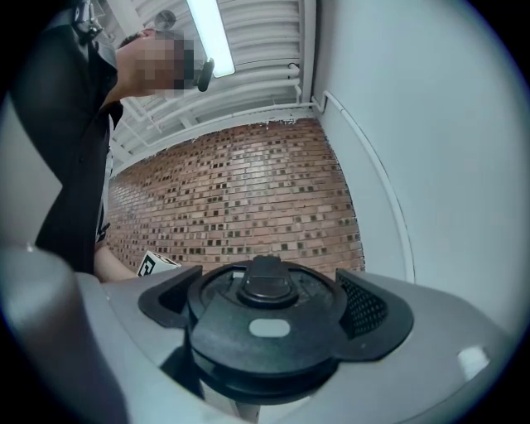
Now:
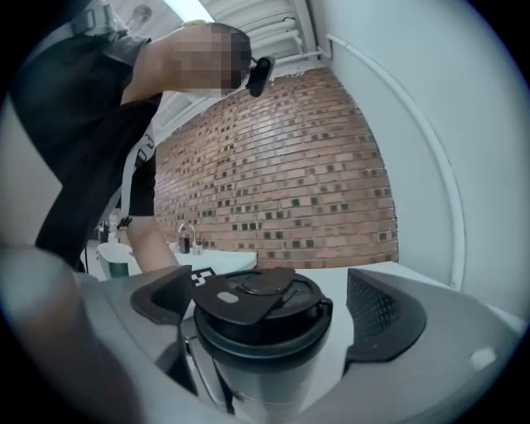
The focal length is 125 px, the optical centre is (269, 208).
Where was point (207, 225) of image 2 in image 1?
[194, 263]
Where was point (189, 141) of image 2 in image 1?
[177, 168]
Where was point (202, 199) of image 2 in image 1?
[189, 235]
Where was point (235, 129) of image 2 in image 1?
[228, 168]
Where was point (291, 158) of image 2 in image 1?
[281, 206]
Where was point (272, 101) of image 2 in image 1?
[265, 146]
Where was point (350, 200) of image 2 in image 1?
[328, 245]
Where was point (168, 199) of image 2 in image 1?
[147, 227]
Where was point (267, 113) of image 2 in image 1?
[261, 158]
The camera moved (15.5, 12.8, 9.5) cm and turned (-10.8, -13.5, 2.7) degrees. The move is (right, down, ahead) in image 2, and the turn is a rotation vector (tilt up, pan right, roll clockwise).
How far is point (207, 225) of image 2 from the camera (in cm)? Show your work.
In image 1: (194, 263)
Lens distortion: too large to triangulate
Depth by eye ≈ 92.9 cm
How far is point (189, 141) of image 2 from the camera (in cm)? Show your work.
In image 1: (177, 168)
Lens distortion: too large to triangulate
Depth by eye ≈ 121.1 cm
